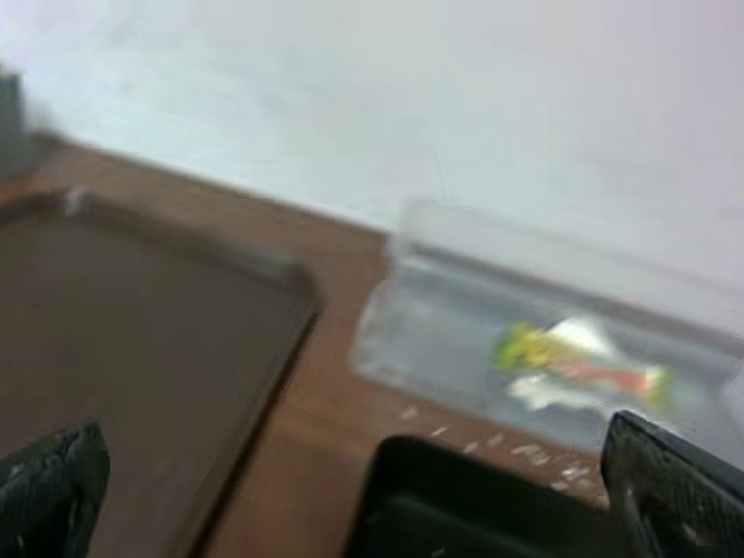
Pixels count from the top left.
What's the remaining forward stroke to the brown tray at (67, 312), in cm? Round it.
It's 25 cm.

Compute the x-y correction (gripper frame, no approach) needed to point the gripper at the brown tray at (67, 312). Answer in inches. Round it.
Shift 8 in to the left and 4 in down.

